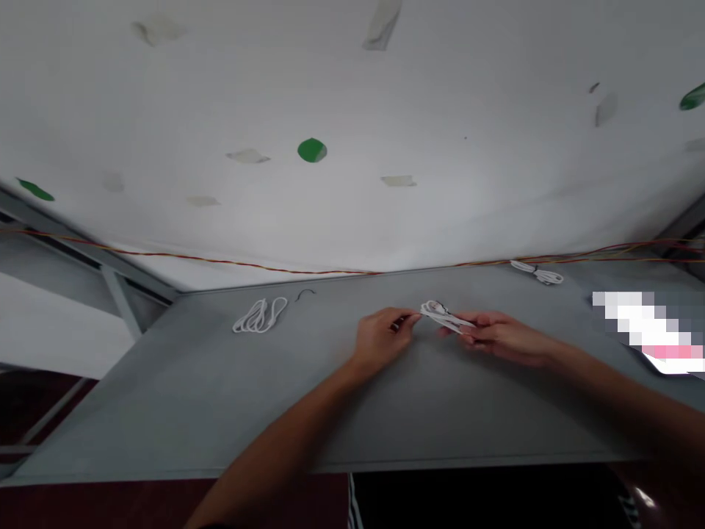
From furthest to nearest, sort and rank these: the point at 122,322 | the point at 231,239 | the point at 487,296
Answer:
the point at 122,322 > the point at 231,239 > the point at 487,296

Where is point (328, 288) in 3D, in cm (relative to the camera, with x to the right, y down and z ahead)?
(-5.0, 7.4, 55.7)

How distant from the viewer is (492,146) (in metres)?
0.347

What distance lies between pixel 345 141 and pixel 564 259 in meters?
0.534

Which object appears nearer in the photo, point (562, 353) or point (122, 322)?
point (562, 353)

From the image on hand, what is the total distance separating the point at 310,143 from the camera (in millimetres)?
325

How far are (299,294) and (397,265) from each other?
0.788 feet

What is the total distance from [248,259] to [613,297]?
0.820 meters

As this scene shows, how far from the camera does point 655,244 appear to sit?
0.408 metres

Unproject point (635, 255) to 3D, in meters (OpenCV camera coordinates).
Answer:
(0.606, -0.025, 0.412)

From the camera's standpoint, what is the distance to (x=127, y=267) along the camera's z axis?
59.6 centimetres

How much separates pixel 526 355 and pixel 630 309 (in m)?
0.437

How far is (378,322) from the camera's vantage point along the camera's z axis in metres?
0.329

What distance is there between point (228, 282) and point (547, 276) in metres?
0.709

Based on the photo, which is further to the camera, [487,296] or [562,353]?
[487,296]

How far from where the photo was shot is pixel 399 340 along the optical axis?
1.055ft

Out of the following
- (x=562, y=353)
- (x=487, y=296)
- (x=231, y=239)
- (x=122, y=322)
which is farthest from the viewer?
(x=122, y=322)

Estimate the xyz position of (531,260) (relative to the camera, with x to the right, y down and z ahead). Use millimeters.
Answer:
(391, -10, 457)

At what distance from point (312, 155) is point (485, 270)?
0.434 meters

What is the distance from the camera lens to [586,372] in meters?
0.229

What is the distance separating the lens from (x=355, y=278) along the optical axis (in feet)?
1.861

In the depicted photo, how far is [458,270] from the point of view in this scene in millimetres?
503
